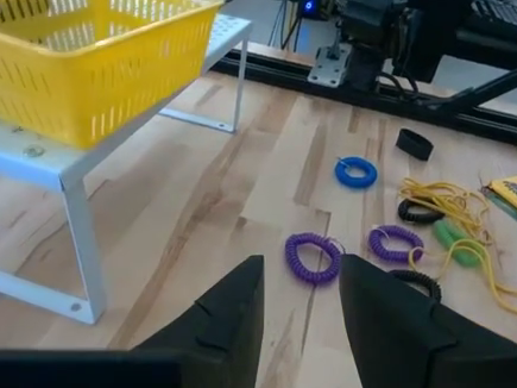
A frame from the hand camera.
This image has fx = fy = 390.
the yellow basket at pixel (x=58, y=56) offset from fingertips: Left by 10.3 cm; up by 5.8 cm; forward by 8.2 cm
